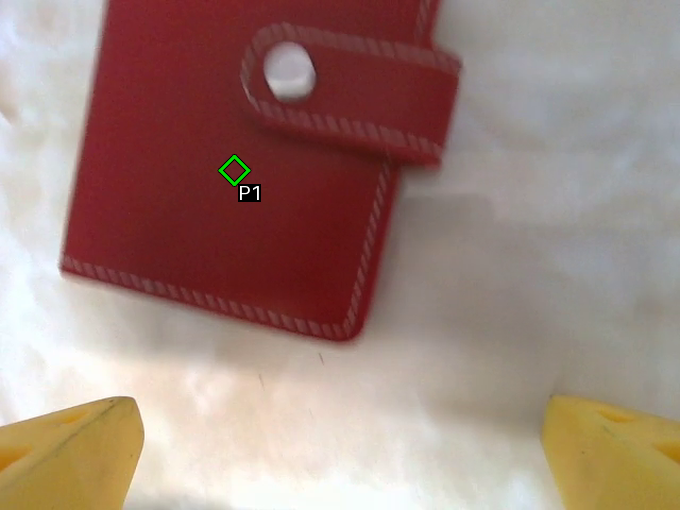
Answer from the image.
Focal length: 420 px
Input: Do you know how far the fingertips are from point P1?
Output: Approximately 0.060 metres.
